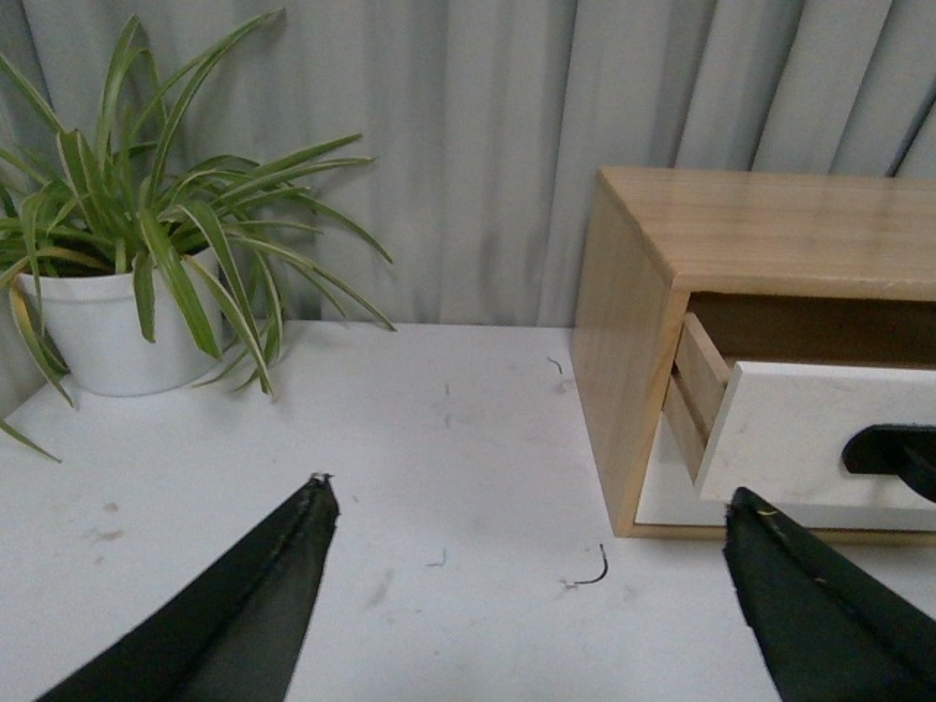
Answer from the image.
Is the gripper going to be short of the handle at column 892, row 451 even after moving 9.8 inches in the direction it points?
No
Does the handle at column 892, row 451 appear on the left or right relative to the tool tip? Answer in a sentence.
To grasp the handle at column 892, row 451, the jaws have to slide right.
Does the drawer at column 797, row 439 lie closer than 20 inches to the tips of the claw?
Yes
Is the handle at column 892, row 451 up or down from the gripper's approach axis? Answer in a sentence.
In the gripper frame, pointing straight at the handle at column 892, row 451 requires the gripper to move down.
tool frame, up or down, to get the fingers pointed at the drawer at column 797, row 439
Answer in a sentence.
In gripper coordinates, pointing straight at the drawer at column 797, row 439 requires the gripper to move down.
